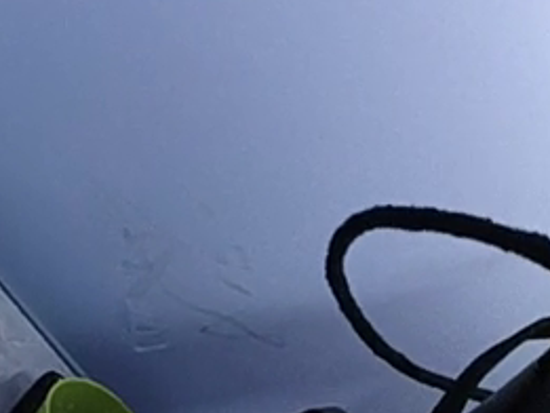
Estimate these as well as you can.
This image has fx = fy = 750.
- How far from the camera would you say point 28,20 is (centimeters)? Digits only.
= 71.6
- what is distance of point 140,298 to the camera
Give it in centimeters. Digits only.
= 74.2
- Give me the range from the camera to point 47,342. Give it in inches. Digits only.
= 28.5
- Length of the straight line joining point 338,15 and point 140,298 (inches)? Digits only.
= 13.3
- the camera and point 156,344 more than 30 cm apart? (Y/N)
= Y
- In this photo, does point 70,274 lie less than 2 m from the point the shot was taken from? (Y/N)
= Y
